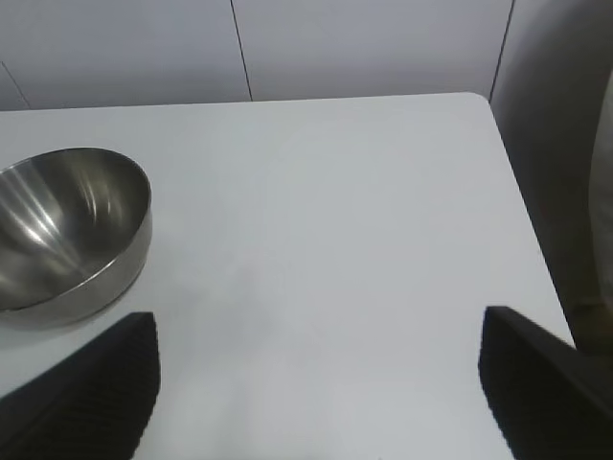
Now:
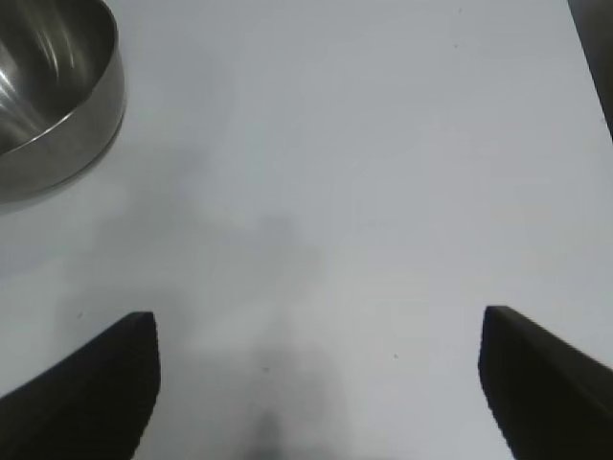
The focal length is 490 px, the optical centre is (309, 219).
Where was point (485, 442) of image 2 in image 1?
out of view
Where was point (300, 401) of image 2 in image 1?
out of view
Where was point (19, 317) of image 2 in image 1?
out of view
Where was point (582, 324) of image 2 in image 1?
hidden
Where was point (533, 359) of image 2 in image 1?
on the gripper
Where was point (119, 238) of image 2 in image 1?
hidden
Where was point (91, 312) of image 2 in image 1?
hidden
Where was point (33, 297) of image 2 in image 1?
out of view
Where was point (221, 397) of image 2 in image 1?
out of view
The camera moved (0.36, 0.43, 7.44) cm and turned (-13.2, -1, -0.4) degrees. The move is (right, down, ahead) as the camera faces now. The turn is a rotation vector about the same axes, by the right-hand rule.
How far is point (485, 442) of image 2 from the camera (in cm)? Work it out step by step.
Same point in image 1: out of view, so can't triangulate
Estimated depth ≈ 28.7 cm
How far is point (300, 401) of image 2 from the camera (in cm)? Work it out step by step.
Same point in image 1: out of view, so can't triangulate
Estimated depth ≈ 29.9 cm
